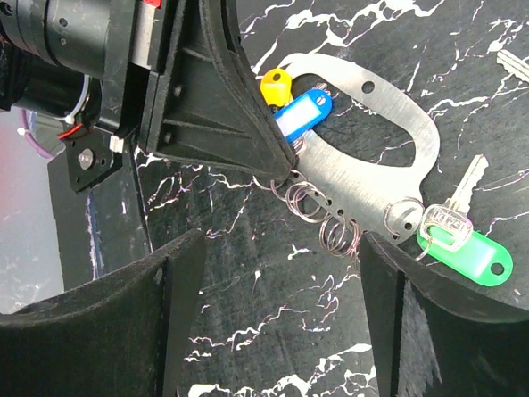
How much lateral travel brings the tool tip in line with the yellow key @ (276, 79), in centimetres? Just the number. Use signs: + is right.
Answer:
-0.6
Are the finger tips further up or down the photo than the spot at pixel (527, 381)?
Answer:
Up
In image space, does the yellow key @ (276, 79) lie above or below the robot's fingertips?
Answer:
Above
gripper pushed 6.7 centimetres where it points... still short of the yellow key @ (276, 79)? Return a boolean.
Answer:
True
